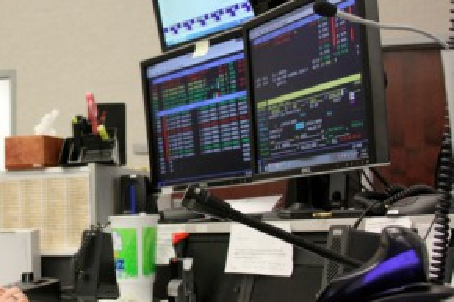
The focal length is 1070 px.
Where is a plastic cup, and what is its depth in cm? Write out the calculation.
Location: (135, 255)
Edges: (133, 215), (136, 301)
Size in pixels = √((136 − 133)² + (301 − 215)²) = 86 px
Real size ≈ 17.7 cm
Depth = focal length × real size ÷ size in pixels = 1070 × 17.7 ÷ 86 = 220.2 cm
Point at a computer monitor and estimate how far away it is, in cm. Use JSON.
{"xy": [317, 83], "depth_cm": 196.3}
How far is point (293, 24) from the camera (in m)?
2.027
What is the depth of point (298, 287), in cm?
184.7
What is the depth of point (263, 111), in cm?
210.8
